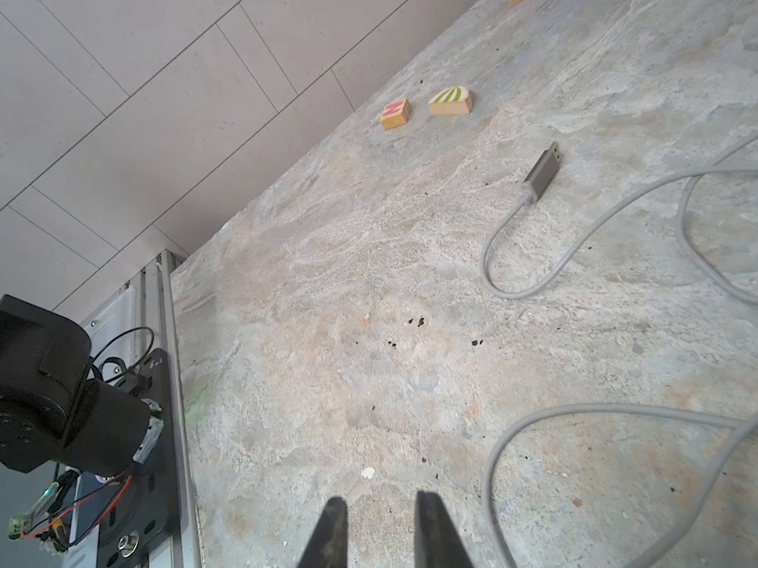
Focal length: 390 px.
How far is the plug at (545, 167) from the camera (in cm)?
29.9
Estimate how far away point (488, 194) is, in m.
0.33
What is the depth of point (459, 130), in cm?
40.2
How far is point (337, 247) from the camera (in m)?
0.39
